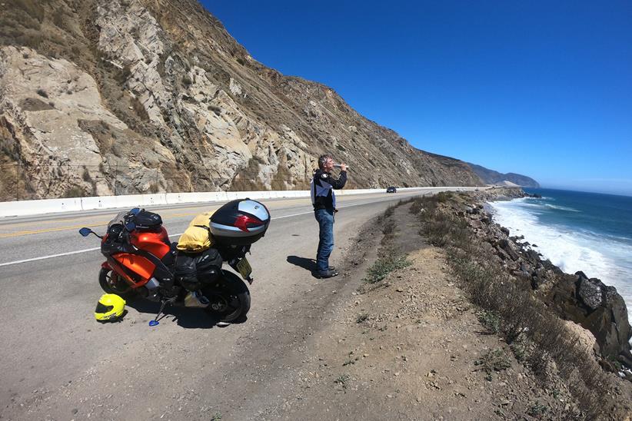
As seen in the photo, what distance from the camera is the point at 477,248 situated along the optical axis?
9258 millimetres

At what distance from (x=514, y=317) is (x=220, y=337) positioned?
3.50m

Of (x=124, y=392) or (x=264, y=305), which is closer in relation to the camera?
(x=124, y=392)

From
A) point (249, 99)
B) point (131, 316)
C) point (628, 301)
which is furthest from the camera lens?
point (249, 99)

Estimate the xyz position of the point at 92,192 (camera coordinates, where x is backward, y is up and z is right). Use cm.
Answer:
(-1806, 101, -1245)

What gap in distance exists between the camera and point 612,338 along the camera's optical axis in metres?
9.01

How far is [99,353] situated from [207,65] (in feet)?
117

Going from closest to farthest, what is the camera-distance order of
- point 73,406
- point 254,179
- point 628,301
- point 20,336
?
point 73,406 → point 20,336 → point 628,301 → point 254,179

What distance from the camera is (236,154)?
29062mm

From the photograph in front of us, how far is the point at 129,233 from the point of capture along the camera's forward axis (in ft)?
13.4

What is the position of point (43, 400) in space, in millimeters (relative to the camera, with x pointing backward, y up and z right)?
(-2719, -1597, -2287)

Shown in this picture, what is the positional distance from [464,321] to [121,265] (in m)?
4.28

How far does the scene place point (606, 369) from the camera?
6297 mm

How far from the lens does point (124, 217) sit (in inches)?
169

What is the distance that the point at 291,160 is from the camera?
36.1m

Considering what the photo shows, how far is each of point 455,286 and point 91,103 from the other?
2469 centimetres

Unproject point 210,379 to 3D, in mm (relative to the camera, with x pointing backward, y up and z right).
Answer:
(-3107, -1619, -1014)

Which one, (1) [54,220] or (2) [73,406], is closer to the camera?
(2) [73,406]

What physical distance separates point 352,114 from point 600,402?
79.3 m

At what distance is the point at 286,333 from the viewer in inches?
159

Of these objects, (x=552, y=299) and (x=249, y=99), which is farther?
(x=249, y=99)

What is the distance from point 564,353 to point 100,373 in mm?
4750

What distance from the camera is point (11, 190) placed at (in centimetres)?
1598
